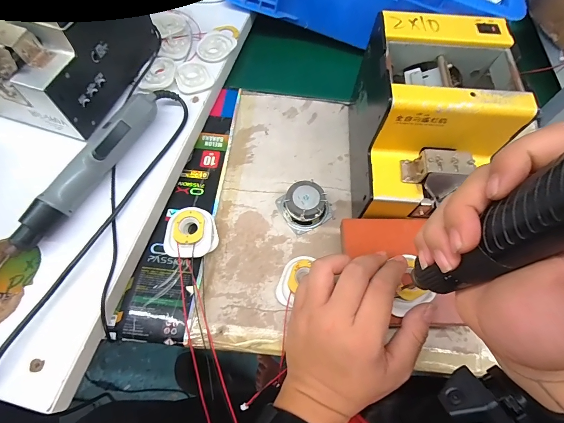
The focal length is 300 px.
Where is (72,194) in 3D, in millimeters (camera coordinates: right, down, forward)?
(-209, -17, 304)

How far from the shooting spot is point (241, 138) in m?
0.41

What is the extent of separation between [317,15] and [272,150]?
0.24m

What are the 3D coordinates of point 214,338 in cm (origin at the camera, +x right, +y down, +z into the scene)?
(-6.7, 12.6, 30.1)

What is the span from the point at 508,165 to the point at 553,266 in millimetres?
52

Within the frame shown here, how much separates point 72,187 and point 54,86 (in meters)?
0.10

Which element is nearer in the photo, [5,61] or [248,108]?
[5,61]

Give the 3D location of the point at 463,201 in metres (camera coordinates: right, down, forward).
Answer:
(0.101, -0.006, 0.168)

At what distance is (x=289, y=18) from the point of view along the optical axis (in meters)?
0.48

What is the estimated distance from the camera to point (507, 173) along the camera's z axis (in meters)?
0.15

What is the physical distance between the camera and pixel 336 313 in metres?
0.24

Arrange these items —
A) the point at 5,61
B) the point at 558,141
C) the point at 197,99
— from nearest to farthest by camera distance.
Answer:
the point at 558,141, the point at 5,61, the point at 197,99

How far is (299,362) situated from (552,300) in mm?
194

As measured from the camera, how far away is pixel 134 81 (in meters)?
0.41

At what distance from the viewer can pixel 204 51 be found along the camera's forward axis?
0.44 meters

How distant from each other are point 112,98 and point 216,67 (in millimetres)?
142

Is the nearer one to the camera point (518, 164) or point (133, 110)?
point (518, 164)

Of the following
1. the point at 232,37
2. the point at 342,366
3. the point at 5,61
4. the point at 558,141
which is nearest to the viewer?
the point at 558,141

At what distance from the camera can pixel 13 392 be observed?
0.25m

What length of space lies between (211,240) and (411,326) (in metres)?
0.21

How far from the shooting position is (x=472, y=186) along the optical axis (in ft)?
0.55

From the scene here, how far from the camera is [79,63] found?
320 mm

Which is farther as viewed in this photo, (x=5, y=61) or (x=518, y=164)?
(x=5, y=61)
